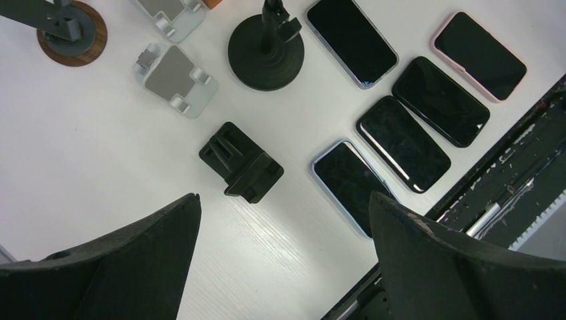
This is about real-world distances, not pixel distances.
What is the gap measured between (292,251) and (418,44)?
373 mm

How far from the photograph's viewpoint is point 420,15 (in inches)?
17.49

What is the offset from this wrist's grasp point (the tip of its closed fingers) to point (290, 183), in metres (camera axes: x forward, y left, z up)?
(0.286, -0.007, -0.015)

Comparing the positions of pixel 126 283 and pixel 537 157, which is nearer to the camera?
pixel 126 283

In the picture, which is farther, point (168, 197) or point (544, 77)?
point (544, 77)

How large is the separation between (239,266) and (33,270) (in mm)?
407

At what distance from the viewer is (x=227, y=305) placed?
17.02 inches

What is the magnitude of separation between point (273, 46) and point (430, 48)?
0.24m

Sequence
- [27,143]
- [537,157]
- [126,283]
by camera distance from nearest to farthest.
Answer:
1. [126,283]
2. [27,143]
3. [537,157]

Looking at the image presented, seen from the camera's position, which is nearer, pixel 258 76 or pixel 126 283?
pixel 126 283

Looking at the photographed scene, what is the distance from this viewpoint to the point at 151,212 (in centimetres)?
42.4

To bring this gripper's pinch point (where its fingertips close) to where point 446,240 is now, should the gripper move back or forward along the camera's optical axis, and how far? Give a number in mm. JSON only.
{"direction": "back", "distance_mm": 66}

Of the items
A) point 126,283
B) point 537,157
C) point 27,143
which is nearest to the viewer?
point 126,283

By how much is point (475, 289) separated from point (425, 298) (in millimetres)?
26

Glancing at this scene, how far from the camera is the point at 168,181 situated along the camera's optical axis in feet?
1.40

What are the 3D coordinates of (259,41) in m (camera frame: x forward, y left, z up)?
(0.411, 0.040, 0.171)

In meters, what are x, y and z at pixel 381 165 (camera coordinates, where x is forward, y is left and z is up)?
(0.441, -0.144, -0.007)

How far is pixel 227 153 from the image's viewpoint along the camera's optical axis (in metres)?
0.38

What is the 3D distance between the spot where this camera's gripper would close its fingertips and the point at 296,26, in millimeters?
206

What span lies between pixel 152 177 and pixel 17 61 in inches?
9.90

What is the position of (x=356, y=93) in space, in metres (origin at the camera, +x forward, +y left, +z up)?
(0.440, -0.105, 0.104)

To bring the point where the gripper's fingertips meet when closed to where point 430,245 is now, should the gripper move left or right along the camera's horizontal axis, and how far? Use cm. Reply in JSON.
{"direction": "right", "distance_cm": 4.3}

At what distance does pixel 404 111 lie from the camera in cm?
43.5

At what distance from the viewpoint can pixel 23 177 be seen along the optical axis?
0.41m

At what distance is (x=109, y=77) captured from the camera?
41.8 cm

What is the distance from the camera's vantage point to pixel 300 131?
1.430ft

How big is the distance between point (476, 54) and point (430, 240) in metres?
0.47
